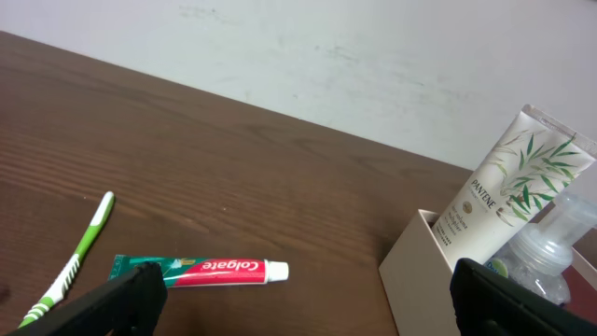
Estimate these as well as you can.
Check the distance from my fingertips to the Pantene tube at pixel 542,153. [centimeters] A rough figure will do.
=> 20 cm.
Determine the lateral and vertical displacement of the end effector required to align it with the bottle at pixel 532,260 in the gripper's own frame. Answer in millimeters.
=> Right by 183 mm, then down by 97 mm.
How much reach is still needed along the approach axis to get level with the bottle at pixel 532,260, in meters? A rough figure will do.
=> 0.11 m.
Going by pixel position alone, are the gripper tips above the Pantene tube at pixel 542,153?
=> No.
